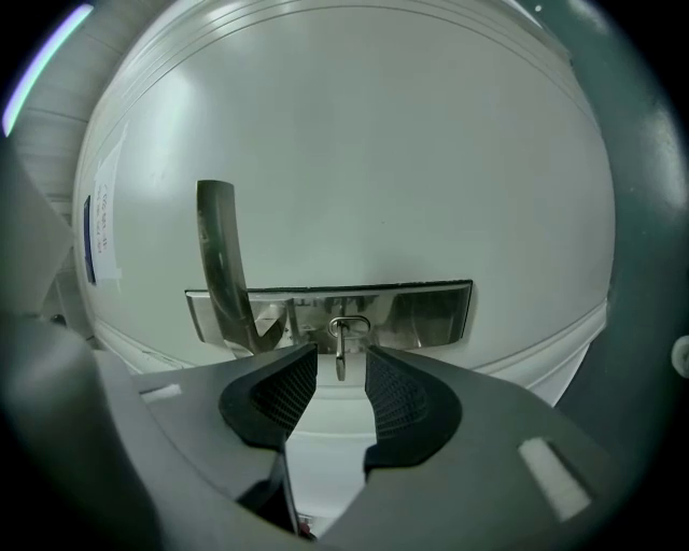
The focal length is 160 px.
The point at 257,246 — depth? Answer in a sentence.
The point at 257,246 sits about 0.128 m away.
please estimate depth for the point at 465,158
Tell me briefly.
Somewhere near 0.111 m.
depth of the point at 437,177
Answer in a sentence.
It's 0.117 m away.
